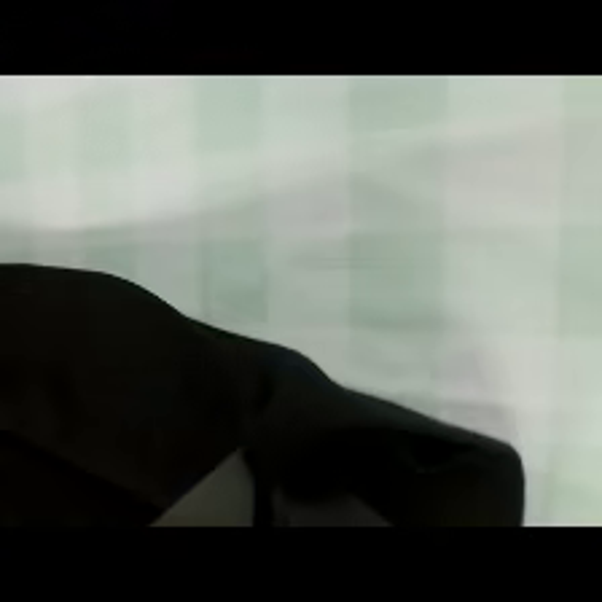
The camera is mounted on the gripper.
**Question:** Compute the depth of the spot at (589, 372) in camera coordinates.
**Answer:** Roughly 21.2 cm.

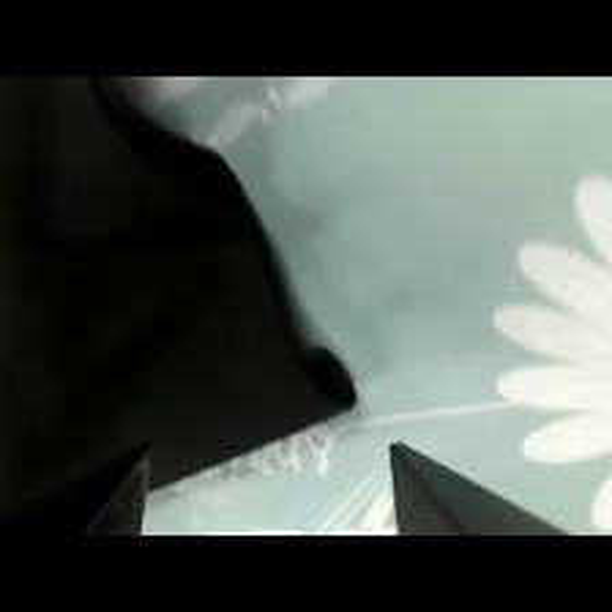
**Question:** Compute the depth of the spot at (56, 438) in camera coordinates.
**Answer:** Roughly 30.8 cm.

